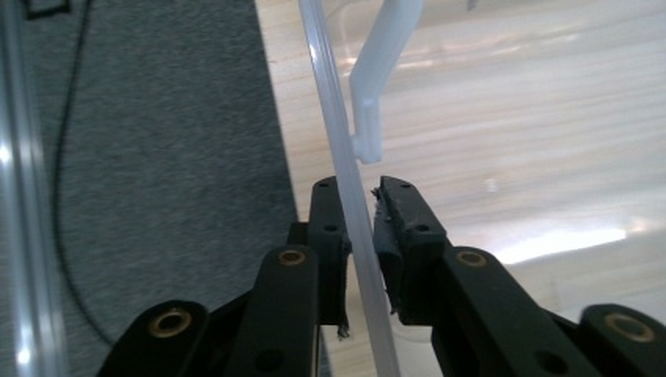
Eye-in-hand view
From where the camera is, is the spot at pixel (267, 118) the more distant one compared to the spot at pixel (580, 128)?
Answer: yes
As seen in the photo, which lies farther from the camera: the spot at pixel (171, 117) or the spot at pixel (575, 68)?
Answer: The spot at pixel (171, 117) lies farther out.
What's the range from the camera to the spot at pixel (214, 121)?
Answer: 0.802 m, roughly.
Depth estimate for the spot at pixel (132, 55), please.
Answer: 0.803 m from the camera.
